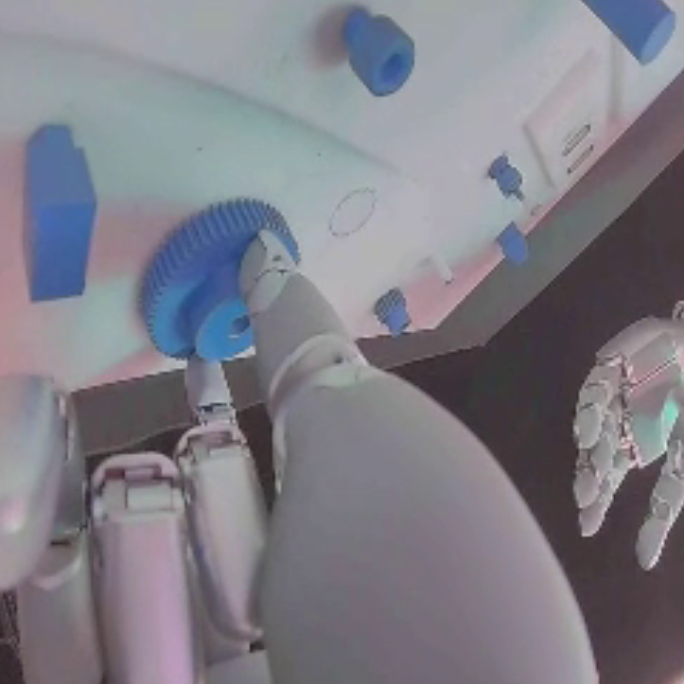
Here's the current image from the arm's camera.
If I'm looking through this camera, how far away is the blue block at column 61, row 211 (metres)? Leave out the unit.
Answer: 0.057
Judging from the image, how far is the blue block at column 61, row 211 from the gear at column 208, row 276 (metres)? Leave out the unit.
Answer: 0.064
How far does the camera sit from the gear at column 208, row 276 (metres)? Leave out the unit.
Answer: 0.121
